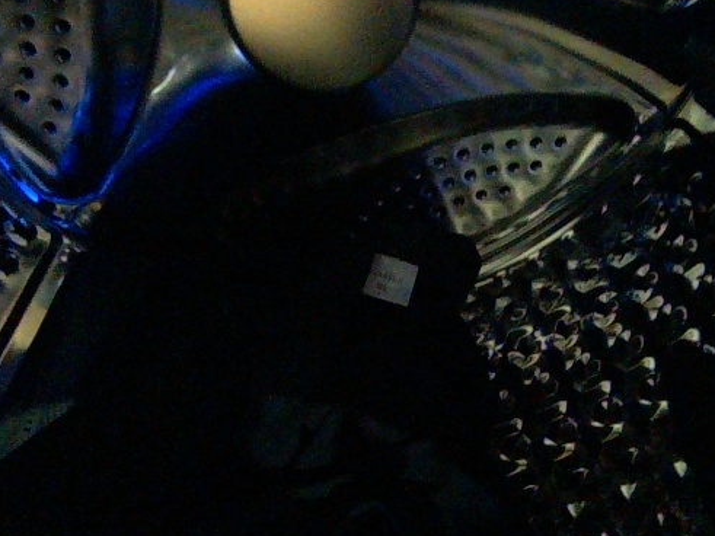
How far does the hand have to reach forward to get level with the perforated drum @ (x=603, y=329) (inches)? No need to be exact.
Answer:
9 in
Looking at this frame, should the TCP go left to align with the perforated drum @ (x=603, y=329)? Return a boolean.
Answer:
false
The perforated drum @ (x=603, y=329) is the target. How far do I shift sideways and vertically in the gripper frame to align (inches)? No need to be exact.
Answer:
6 in right; 7 in down
